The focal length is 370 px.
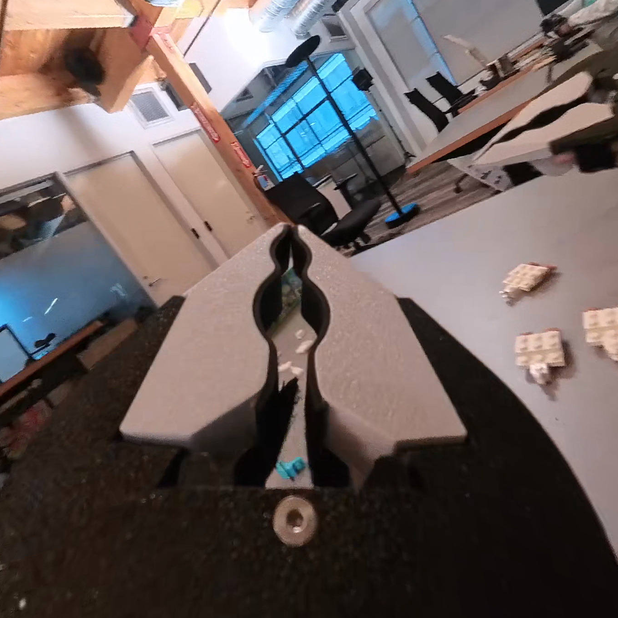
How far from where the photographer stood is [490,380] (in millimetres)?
79

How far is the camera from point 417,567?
2.00 inches

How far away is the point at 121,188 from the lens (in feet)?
13.384

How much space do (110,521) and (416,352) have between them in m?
0.062

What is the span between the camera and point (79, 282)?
3.643 meters

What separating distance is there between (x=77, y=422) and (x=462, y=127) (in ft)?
6.726

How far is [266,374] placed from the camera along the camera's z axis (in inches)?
3.01

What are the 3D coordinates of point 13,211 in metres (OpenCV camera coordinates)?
(-2.885, -0.977, 3.336)

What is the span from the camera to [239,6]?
4.127 meters

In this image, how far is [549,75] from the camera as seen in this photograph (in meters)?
1.558

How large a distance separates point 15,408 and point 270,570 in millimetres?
1766

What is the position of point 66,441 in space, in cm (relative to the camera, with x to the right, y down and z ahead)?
(-4.2, 2.2, 6.4)

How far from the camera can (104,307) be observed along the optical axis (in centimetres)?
377.7

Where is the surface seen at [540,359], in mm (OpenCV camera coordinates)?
(138, 27, 234)

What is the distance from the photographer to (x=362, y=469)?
77 millimetres
